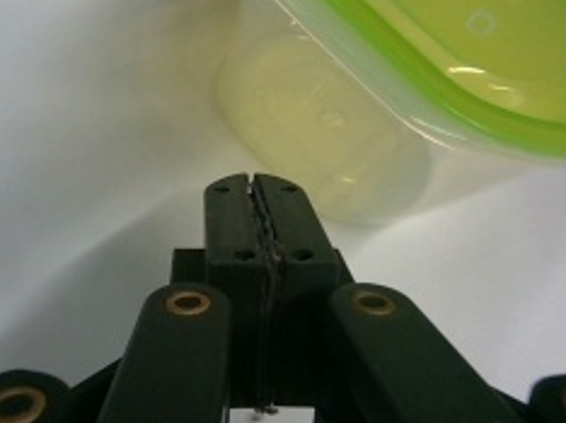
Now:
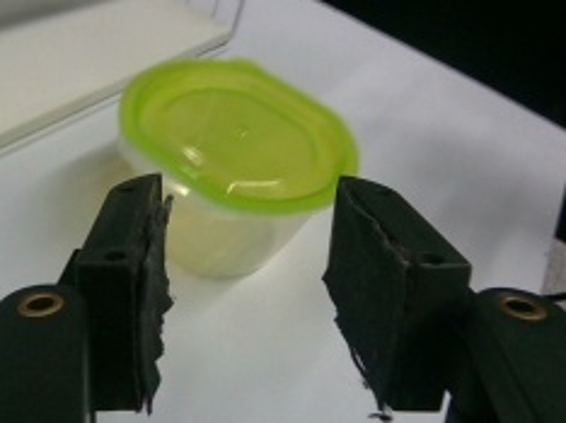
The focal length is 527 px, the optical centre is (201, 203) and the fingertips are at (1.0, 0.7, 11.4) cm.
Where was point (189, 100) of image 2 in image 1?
out of view
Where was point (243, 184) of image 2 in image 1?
[459, 68]
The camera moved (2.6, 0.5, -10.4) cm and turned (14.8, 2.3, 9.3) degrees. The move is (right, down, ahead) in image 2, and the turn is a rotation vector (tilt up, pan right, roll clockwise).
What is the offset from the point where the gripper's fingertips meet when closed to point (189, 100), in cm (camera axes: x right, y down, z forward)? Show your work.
Same point in image 1: out of view, so can't triangulate
Estimated depth ≈ 24.2 cm
Right of the camera = (x - centre x) * depth / focal length = (189 - 201) * 24.2 / 527 = -0.6 cm
Down from the camera = (y - centre y) * depth / focal length = (100 - 203) * 24.2 / 527 = -4.7 cm
From the fingertips = (right, down, depth) - fingertips = (-0.6, -4.7, 24.2) - (1.0, 0.7, 11.4) = (-1.6, -5.4, 12.8) cm
Would the fingertips close on that exact spot? no
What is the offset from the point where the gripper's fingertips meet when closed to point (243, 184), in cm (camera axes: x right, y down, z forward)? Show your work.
Same point in image 1: (459, 68)
Lens distortion: small
Corrected for the turn = (459, 68) rotated by (-14.8, -2.3, -9.3) degrees = (411, 172)
Parallax in x = 411 - 243 = 168 px
Pixels from centre = 411 - 201 = 210 px
Depth = (focal length * move right - pixels from centre * move ahead) / parallax = (527 * 2.6 - 210 * (-10.4)) / 168 = (1370.2 - (-2184)) / 168 = 3554.2 / 168 = 21.2 cm
Right of the camera = (x - centre x) * depth / focal length = (243 - 201) * 21.2 / 527 = 1.7 cm
Down from the camera = (y - centre y) * depth / focal length = (184 - 203) * 21.2 / 527 = -0.8 cm
From the fingertips = (right, down, depth) - fingertips = (1.7, -0.8, 21.2) - (1.0, 0.7, 11.4) = (0.7, -1.5, 9.8) cm
Would the fingertips close on that exact spot? no
